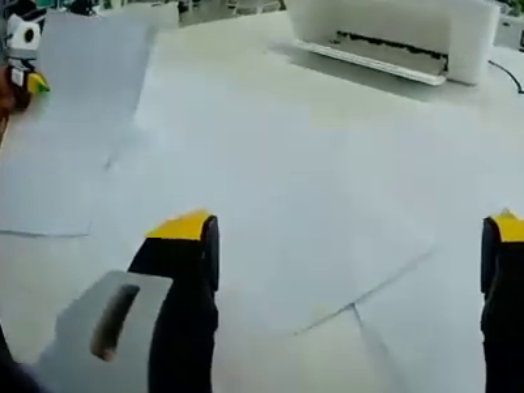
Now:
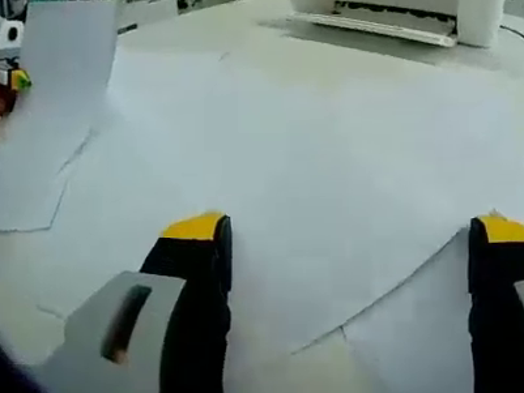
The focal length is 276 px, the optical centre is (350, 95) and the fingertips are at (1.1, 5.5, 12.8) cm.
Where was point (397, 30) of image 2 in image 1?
[393, 69]
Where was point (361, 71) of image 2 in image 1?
[360, 106]
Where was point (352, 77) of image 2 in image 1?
[352, 112]
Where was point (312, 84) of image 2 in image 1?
[319, 117]
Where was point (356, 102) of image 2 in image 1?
[356, 136]
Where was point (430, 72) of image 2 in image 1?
[421, 108]
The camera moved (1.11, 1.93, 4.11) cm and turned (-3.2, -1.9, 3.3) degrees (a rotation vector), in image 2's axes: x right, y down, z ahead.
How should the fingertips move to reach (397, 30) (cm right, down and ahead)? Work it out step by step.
Same point in image 1: (393, 69)
Lens distortion: too large to triangulate
Depth by eye ≈ 34.8 cm
Right of the camera ≈ 6.2 cm
Down from the camera ≈ -8.5 cm
Offset = (right, down, depth) − fingertips = (6.2, -8.5, 34.8) − (1.1, 5.5, 12.8) = (5.1, -14.0, 22.0) cm
Would the fingertips close on that exact spot? no
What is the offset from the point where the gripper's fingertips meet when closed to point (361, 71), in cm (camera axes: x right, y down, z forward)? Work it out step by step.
Same point in image 1: (360, 106)
Lens distortion: small
With the camera's turn undone = (360, 106) rotated by (3.2, 1.9, -3.3) degrees = (369, 90)
Parallax in y = 90 − 71 = 19 px
Pixels from centre = 90 − 95 = -5 px
Depth = (focal length × move down − pixels from centre × move ahead) / parallax = (276 × 1.93 − (-5) × 4.11) / 19 = (532.68 − (-20.55)) / 19 = 553.23 / 19 = 29.1 cm
Right of the camera = (x − centre x) × depth / focal length = (361 − 350) × 29.1 / 276 = 1.2 cm
Down from the camera = (y − centre y) × depth / focal length = (71 − 95) × 29.1 / 276 = -2.5 cm
Offset = (right, down, depth) − fingertips = (1.2, -2.5, 29.1) − (1.1, 5.5, 12.8) = (0.1, -8.0, 16.3) cm
Would the fingertips close on that exact spot? no
